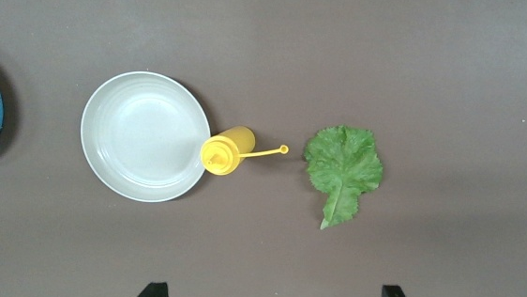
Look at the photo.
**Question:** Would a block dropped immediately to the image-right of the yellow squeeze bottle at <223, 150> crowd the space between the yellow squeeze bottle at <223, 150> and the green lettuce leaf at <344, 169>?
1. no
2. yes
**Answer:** 2

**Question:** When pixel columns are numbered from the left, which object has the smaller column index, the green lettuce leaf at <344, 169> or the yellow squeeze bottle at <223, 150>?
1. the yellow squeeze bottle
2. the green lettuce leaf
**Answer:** 1

